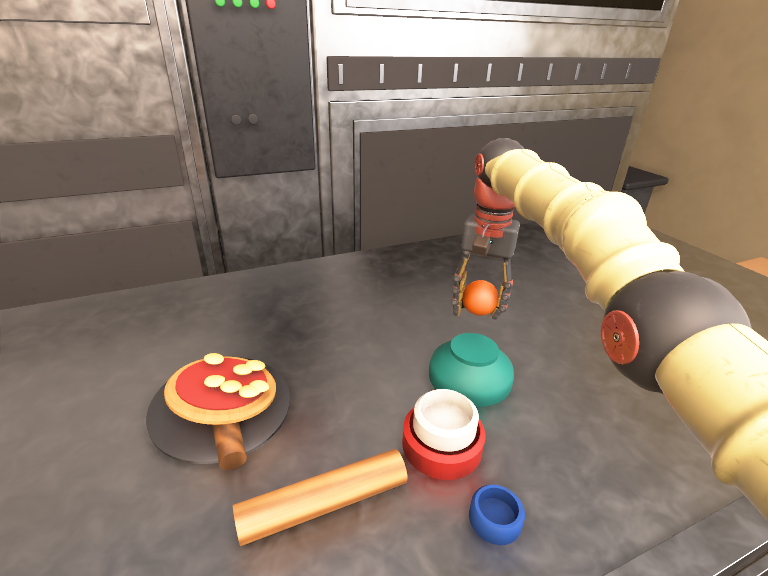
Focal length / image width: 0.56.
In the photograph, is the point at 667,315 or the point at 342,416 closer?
the point at 667,315

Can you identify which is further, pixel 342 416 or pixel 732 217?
pixel 732 217

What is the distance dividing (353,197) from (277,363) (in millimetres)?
827

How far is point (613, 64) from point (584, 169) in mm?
427

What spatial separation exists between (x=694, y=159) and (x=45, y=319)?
10.731ft

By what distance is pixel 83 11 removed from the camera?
113.7 centimetres

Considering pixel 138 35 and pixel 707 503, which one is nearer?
pixel 707 503

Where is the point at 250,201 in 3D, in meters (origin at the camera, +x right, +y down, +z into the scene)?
(-0.456, -0.295, 1.499)

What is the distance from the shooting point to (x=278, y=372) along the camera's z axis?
0.95 metres

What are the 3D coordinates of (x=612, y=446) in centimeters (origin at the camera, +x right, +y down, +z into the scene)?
(41.9, 29.0, 80.5)

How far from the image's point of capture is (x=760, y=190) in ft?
7.84

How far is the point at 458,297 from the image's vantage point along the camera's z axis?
84.3cm

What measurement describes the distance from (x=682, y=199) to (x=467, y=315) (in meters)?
2.41

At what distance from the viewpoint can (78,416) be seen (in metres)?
0.83

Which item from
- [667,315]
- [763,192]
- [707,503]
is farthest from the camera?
[763,192]

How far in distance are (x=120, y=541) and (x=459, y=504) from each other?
1.658 ft

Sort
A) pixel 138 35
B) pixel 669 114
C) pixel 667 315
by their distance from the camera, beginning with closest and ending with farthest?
pixel 667 315
pixel 138 35
pixel 669 114

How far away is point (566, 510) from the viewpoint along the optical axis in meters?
0.69

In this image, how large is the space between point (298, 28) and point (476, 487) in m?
1.30

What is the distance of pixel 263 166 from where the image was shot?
144.2cm

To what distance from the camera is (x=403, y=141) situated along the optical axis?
1.57 metres

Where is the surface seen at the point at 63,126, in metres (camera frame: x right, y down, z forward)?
(-0.909, -0.458, 1.245)

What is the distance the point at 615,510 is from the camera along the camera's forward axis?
0.70 m
